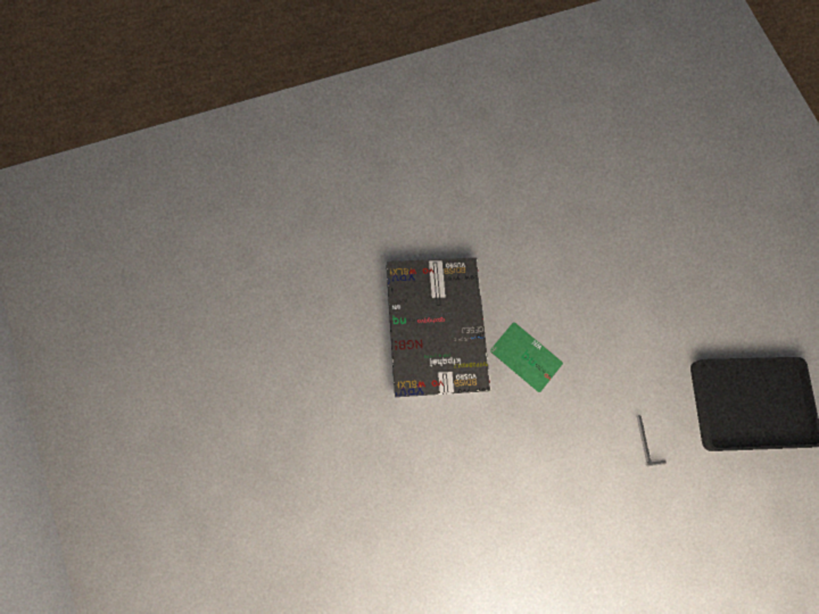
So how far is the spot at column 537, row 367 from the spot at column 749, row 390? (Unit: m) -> Roughly 0.289 m.
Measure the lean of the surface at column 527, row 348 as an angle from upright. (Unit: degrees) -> Roughly 90 deg.
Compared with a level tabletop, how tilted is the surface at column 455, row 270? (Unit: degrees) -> Roughly 0 deg.
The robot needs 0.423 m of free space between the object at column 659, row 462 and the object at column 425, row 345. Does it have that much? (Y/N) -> N.
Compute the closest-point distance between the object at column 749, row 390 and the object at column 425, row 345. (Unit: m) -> Roughly 0.278 m.
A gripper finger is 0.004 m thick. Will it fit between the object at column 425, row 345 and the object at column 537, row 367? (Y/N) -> Y.
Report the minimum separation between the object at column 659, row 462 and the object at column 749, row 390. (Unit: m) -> Roughly 0.058 m.
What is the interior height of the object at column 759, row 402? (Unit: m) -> Roughly 0.013 m.
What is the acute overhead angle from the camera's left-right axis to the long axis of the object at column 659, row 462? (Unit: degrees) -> Roughly 83 deg.
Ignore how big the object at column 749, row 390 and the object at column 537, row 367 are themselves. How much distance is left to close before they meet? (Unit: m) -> Roughly 0.176 m.
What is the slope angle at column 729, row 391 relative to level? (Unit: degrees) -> Roughly 0 deg.
